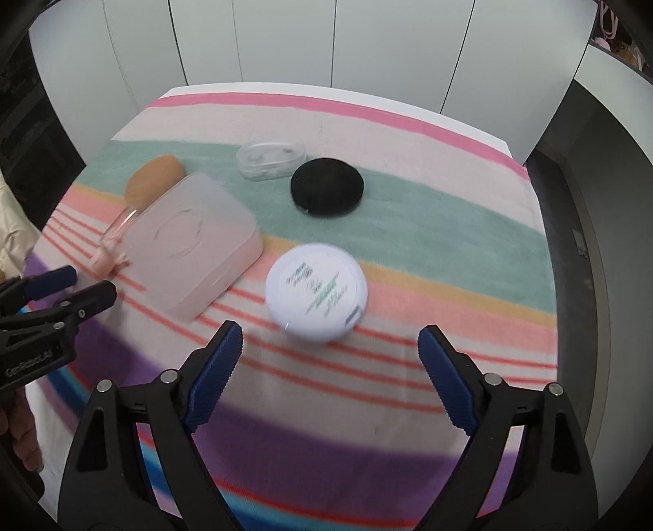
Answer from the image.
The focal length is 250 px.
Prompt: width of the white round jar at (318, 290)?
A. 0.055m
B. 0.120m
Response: A

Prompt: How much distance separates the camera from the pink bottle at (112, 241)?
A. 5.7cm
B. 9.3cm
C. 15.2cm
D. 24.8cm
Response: C

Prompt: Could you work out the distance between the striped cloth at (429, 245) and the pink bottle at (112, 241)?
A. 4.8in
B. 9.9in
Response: B

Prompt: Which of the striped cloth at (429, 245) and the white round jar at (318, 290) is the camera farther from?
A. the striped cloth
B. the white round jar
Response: A

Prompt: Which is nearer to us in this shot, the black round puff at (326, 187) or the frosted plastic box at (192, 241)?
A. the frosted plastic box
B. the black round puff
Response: A

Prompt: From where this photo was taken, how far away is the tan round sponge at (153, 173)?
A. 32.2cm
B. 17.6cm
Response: B

